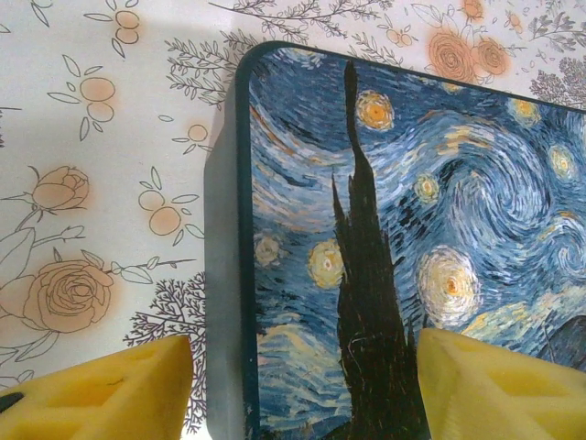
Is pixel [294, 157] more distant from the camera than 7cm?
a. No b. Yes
b
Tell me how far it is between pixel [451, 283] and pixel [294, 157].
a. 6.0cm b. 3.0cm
a
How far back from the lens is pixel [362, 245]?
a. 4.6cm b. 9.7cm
b
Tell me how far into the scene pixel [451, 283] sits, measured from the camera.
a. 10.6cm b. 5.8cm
a
